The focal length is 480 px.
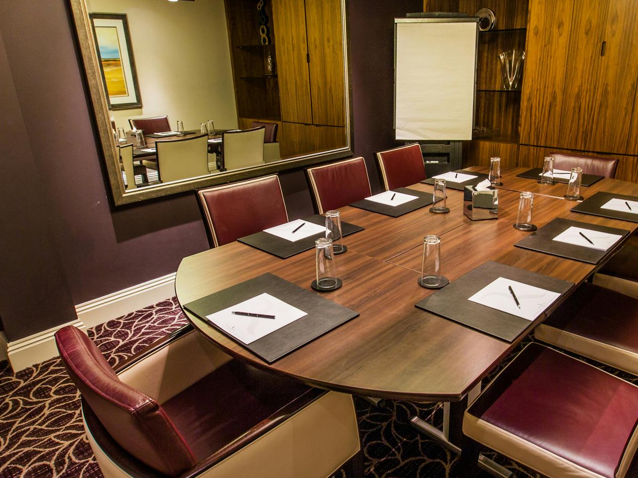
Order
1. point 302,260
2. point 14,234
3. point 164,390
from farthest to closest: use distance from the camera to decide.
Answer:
point 14,234, point 302,260, point 164,390

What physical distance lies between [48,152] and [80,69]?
1.45 ft

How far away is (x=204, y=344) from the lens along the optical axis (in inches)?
60.4

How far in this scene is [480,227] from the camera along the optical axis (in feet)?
6.31

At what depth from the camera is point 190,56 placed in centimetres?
322

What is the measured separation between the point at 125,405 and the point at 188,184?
7.58 ft

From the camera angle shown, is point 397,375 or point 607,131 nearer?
point 397,375

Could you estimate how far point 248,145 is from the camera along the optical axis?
345 centimetres

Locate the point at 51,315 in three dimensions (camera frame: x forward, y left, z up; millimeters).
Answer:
(2584, 1320, -391)

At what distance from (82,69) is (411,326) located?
7.32 feet

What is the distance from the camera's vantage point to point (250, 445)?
107 cm

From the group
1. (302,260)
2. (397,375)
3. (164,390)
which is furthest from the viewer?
(302,260)

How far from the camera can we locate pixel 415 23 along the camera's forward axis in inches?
153

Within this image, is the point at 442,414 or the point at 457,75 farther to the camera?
the point at 457,75

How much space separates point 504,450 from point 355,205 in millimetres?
1364

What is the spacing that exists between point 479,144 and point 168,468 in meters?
3.77

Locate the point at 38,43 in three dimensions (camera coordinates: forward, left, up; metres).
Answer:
(2.46, 1.28, 0.90)

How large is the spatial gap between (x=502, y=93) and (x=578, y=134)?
1.01 m

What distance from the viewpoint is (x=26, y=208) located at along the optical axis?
239 centimetres

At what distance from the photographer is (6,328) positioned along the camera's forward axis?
2.47m

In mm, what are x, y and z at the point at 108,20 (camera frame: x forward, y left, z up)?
(2707, 1072, 1131)

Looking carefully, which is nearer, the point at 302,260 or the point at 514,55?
the point at 302,260

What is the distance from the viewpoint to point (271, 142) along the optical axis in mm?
3627
